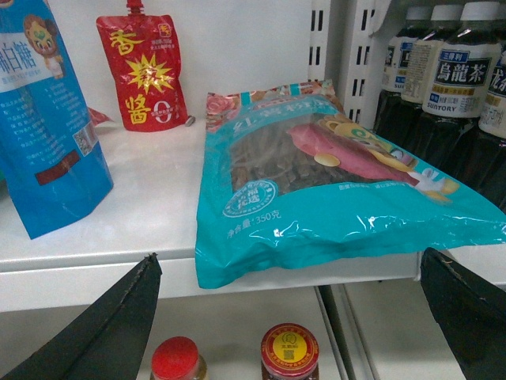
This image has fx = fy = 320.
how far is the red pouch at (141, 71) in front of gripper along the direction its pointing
37.6 centimeters
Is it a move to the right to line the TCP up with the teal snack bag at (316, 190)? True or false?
true
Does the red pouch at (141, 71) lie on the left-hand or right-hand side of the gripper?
left
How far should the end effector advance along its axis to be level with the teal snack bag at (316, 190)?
11.2 centimeters
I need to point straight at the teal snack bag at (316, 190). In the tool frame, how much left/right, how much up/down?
3.0 centimeters to the right and 3.4 centimeters down
